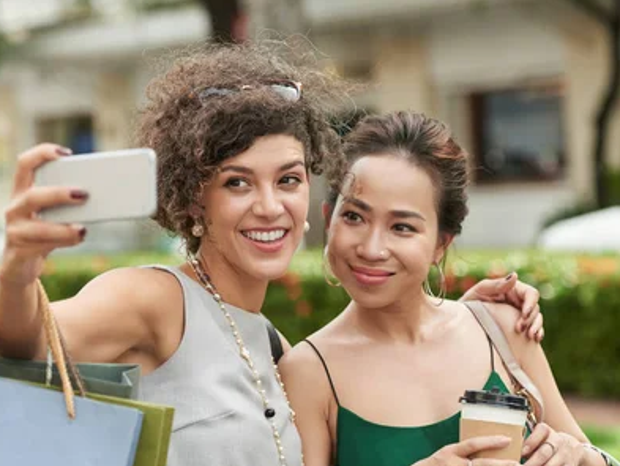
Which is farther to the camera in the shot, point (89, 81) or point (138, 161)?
point (89, 81)

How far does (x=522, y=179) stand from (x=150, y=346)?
20.1m

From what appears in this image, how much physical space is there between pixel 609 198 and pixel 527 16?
11.7 feet

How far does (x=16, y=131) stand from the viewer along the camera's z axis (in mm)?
28257

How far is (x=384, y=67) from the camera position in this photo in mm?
22043

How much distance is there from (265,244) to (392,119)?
1.58 ft

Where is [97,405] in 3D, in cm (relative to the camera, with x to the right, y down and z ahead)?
(-28, 23, 172)

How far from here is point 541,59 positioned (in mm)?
20573

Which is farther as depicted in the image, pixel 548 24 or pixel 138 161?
pixel 548 24

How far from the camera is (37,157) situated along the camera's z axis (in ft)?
5.45

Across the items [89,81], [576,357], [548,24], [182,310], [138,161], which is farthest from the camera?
[89,81]

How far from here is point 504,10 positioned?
20516mm

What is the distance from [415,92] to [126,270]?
2006 cm

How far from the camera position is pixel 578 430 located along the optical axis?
2.58 m

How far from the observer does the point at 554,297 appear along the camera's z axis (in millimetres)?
9008

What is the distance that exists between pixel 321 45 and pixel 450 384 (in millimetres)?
20319

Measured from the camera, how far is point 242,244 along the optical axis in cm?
218

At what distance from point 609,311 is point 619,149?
1137cm

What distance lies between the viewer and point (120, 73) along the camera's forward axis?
26.2m

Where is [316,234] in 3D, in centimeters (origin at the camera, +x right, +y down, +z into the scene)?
(6, 1, 1172)

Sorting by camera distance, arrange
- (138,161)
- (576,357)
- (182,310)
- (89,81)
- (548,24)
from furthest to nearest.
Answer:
(89,81) > (548,24) > (576,357) > (182,310) > (138,161)

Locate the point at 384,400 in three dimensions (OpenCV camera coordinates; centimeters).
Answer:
(14, 31, 242)
